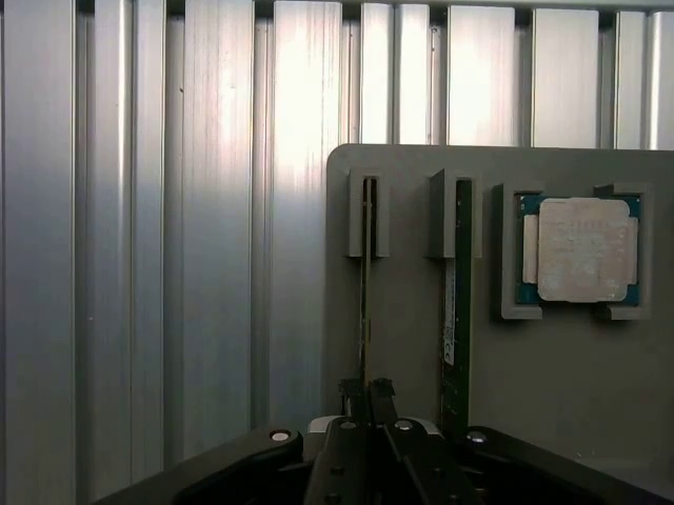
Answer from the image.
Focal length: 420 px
Distance between the ram located at (367, 274) and the square silver processor located at (582, 250) please
Measure in cm.
Approx. 9.1 cm

How broad is the square silver processor (cm)?
Approx. 4.3 cm

How far do you reckon the grey holder located at (411, 347) is from the thicker green-edged board located at (461, 294) (cm)?
Approx. 3.6 cm

